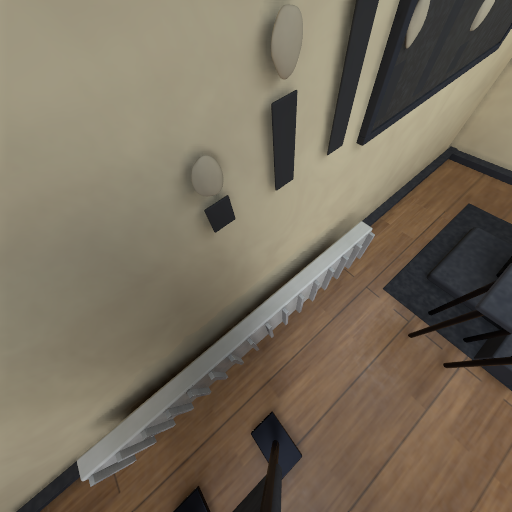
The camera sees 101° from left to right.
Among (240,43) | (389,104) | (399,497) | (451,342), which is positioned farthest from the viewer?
(451,342)

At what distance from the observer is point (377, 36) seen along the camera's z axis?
0.87 meters

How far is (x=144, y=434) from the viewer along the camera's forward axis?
139.2cm

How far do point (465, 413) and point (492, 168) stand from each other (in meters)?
2.99

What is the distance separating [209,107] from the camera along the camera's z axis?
631mm

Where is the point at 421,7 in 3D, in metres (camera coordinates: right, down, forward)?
(0.653, -0.981, 0.835)

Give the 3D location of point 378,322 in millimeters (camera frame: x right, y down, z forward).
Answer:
(1207, 655, 2083)

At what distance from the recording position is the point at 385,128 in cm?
133.2

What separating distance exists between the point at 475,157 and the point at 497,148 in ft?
0.69

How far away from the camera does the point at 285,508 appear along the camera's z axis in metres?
1.54

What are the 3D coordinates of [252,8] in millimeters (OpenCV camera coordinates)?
(-9, -634, 541)

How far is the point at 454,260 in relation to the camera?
217.1 centimetres

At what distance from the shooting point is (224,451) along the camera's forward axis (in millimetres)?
1733

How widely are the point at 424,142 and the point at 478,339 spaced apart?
1.94 metres

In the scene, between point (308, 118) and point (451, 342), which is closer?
point (308, 118)

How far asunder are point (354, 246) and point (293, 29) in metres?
1.65

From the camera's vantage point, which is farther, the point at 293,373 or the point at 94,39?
the point at 293,373

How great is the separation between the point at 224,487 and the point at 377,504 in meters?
1.11

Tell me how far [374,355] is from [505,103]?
10.671ft

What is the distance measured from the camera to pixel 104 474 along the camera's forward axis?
1382mm

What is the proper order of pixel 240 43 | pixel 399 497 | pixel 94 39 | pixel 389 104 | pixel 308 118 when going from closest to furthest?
pixel 94 39, pixel 240 43, pixel 308 118, pixel 389 104, pixel 399 497

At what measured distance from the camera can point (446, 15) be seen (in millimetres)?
1000

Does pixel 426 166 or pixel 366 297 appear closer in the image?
pixel 366 297
